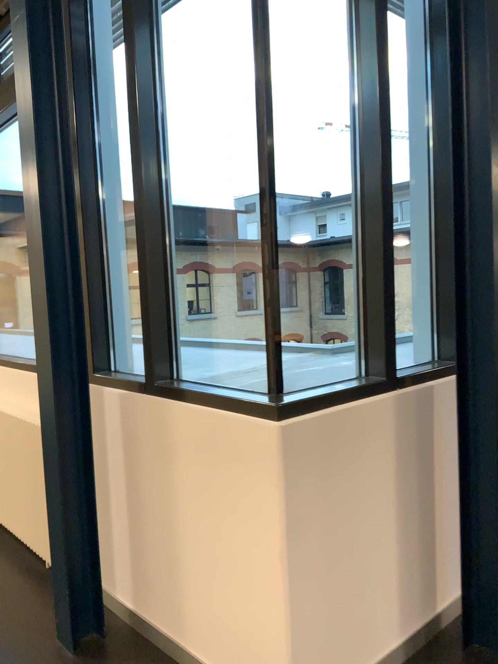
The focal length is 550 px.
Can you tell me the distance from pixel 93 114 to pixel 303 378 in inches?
62.4

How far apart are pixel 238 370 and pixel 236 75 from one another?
10.4ft

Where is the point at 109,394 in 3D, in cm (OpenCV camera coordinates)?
(-63, 32, 251)

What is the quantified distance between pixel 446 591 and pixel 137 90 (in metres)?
2.40

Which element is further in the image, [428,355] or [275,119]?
[275,119]

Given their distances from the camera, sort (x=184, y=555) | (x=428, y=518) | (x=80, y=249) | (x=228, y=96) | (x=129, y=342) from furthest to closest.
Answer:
(x=228, y=96) → (x=129, y=342) → (x=80, y=249) → (x=428, y=518) → (x=184, y=555)

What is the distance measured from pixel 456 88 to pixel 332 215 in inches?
26.1

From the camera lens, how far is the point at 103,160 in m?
2.65

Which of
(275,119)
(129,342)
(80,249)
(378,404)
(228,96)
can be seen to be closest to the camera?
(378,404)

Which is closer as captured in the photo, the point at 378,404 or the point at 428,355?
the point at 378,404

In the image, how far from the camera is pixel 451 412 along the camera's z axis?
2248 millimetres

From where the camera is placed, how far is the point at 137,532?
2.41 metres

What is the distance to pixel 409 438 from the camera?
216 centimetres

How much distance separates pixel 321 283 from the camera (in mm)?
2197

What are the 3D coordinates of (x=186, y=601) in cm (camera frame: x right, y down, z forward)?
(-24, 108, 216)

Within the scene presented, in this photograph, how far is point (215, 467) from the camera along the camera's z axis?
1950mm

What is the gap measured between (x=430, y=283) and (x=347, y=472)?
1053 millimetres

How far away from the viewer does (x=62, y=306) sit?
7.59ft

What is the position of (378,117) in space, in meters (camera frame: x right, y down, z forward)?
(0.48, -0.76, 2.04)

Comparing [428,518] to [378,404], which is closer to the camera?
[378,404]

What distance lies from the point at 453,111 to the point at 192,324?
4.36 feet

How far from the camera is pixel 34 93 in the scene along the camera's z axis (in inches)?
89.5

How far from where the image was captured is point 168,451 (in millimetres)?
2166
